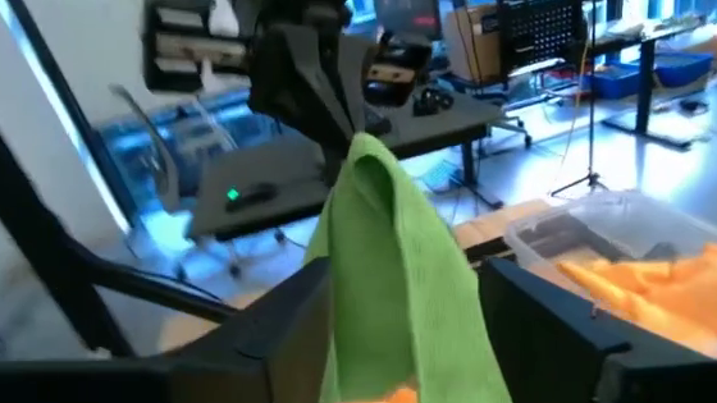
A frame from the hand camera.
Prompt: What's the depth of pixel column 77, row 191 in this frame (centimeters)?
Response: Roughly 311.5 cm.

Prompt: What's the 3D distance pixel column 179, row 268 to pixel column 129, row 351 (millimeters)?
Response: It comes to 2402 mm.

